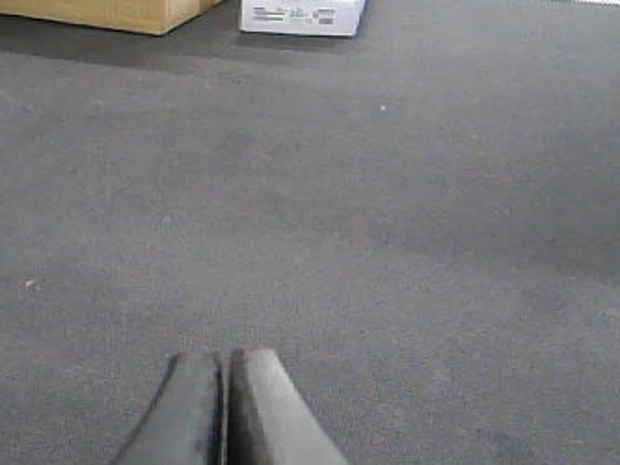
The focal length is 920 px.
Would pixel (544, 194) be farther from the viewpoint than pixel (133, 337)? Yes or no?
=> Yes
Would pixel (378, 30) be farther from the viewpoint than pixel (542, 252)? Yes or no?
=> Yes
Would pixel (570, 211) be farther from the viewpoint than pixel (99, 438)? Yes or no?
=> Yes
Work out how far pixel (429, 203) is from the camera's viewpoint. Answer in cm. Just the number.
=> 72.8
What's the distance between pixel (429, 203) and pixel (99, 438)? Answer in cm. Just the number.
=> 34.7
Measure how far pixel (570, 211) and pixel (542, 252) are from each other. Answer in cm. Just the number.
=> 7.2
If you measured straight from pixel (544, 194) to pixel (378, 30) with a ruler, what would you get? Answer in cm. Just the number.
=> 44.9
